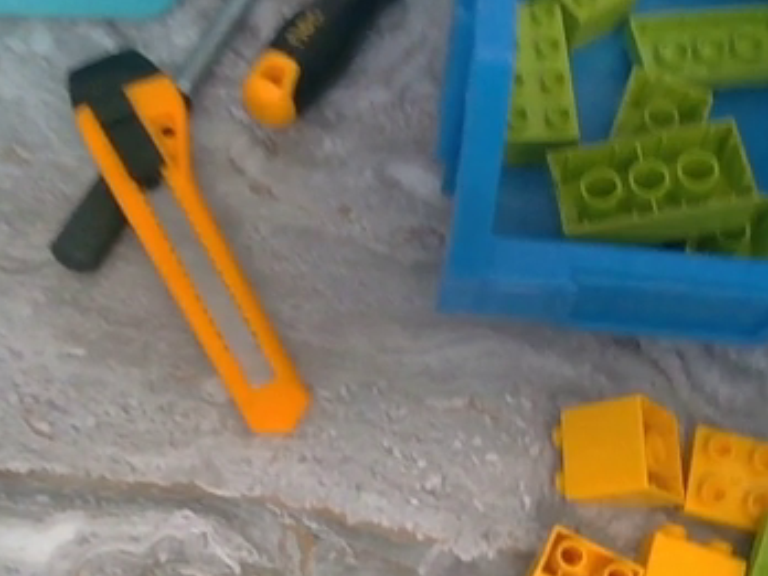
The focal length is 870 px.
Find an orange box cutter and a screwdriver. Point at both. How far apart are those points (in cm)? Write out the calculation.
Orange box cutter: at (129, 107), depth ~ 31.0 cm
Screwdriver: at (314, 47), depth ~ 32.5 cm
Gap in the image plane ~ 7.1 cm
Depth gap = 32.5 - 31.0 = 1.5 cm
Distance = sqrt(gap in the image plane**2 + depth gap**2) = sqrt(7.1**2 + 1.5**2) = 7.3 cm
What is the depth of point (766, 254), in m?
0.308
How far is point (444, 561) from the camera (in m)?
0.292
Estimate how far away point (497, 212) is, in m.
0.331
